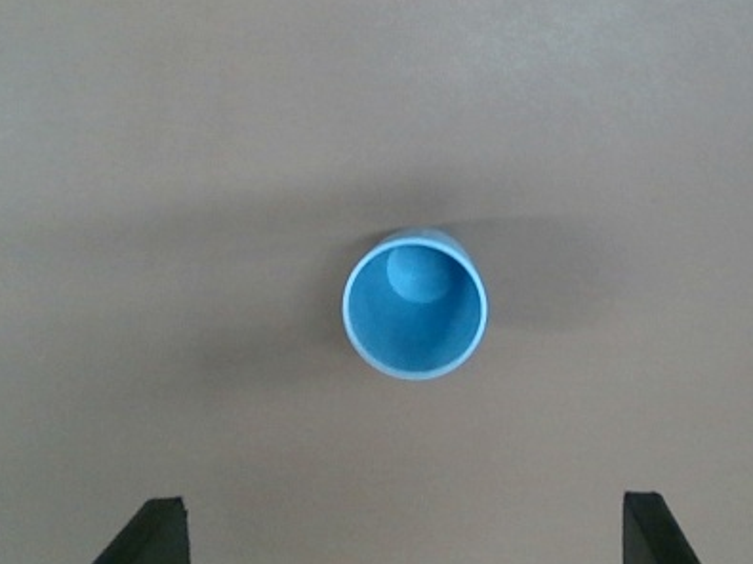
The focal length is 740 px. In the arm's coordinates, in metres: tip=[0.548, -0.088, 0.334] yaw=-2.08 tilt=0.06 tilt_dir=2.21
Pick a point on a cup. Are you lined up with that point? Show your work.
Cup: pixel (416, 307)
Going straight down, the gripper lands at: (444, 246)
Gap right in the picture ≈ -0.020 m
Gap up in the picture ≈ -0.042 m
Picture right, in the arm's axes = (cos(yaw), sin(yaw)) = (cos(-2.08), sin(-2.08)) = (-0.487, -0.873)
Picture up, in the arm's axes = (-sin(yaw), cos(yaw)) = (0.873, -0.487)
Move = gap right · picture right + gap up · picture up = -0.020 · (-0.487, -0.873) + (-0.042) · (0.873, -0.487) = (-0.027, 0.038) m
New position = tip + move = (0.548, -0.088) + (-0.027, 0.038) = (0.521, -0.050) m
Distance to move = √((-0.027)² + 0.038²) = 0.047 m
Lined up (within 0.02 m)? 0.047 ≥ 0.02, so no
